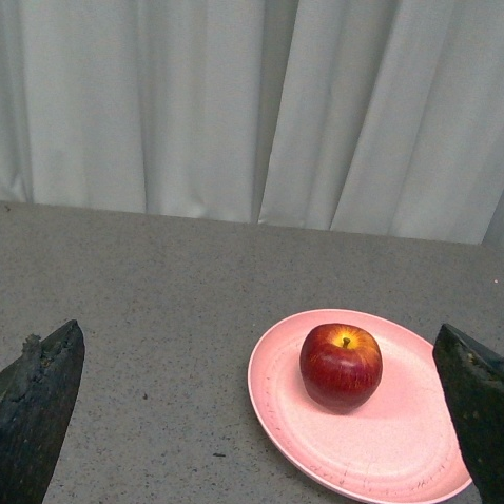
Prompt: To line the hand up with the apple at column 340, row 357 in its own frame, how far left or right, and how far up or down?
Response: Right 10.3 cm; down 20.2 cm.

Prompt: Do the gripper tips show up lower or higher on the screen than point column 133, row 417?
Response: Higher.

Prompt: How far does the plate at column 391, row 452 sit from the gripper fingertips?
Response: Approximately 35.5 cm.

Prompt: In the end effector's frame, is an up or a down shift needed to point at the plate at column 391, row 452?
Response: Down.

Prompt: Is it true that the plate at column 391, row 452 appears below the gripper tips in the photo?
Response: Yes.

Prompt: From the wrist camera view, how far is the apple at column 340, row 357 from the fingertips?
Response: Approximately 30.7 cm.

